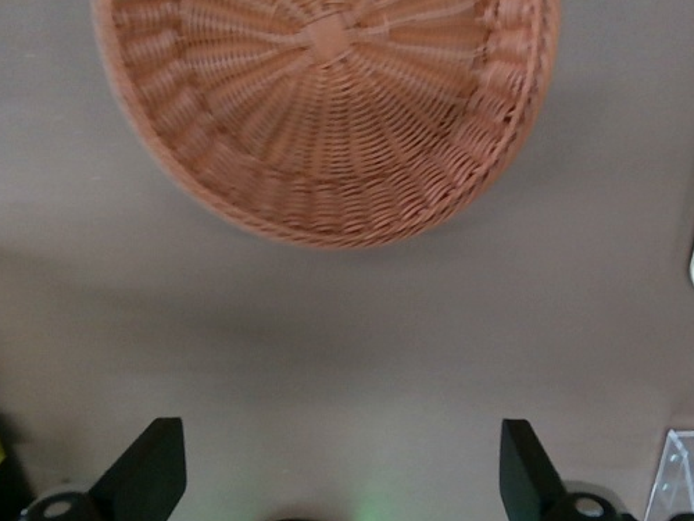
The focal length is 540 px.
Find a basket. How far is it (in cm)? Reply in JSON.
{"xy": [335, 74], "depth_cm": 39.4}
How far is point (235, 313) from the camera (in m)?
0.499
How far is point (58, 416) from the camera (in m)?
0.563
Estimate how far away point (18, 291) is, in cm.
49.6
